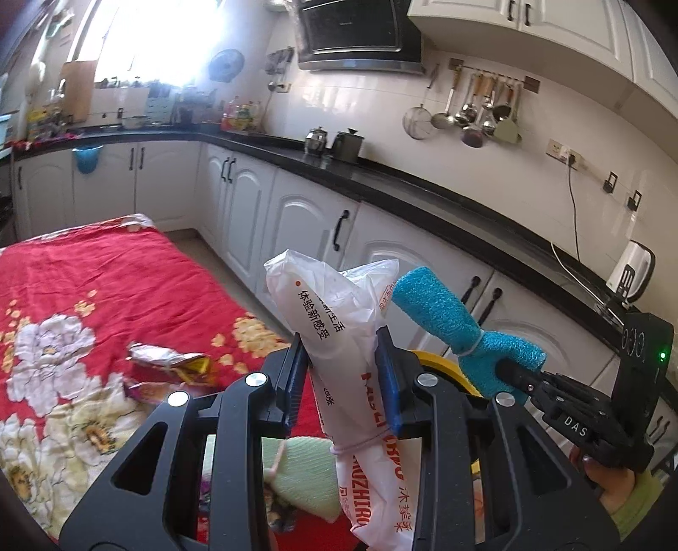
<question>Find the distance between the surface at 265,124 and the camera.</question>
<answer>1.729 metres</answer>
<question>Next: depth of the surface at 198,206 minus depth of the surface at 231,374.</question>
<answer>1.192 metres</answer>
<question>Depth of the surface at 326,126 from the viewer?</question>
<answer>1.395 metres</answer>
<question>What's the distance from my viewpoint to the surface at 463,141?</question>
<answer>0.943 metres</answer>
